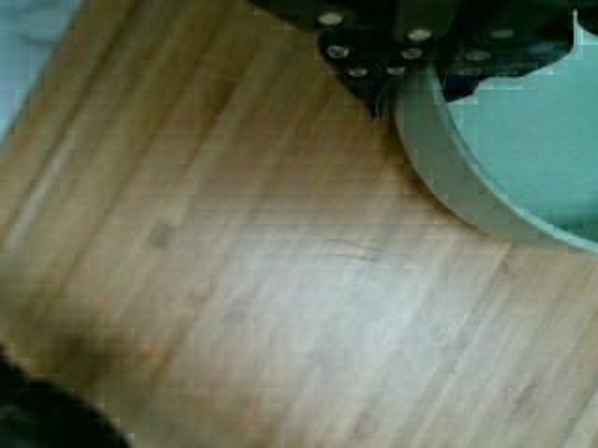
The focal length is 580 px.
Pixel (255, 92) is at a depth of 20.2 centimetres.
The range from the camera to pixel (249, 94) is 20.2 centimetres.
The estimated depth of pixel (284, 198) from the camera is 20.4 centimetres.
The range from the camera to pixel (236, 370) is 20.4 centimetres.
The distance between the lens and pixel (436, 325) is 20.5 centimetres.
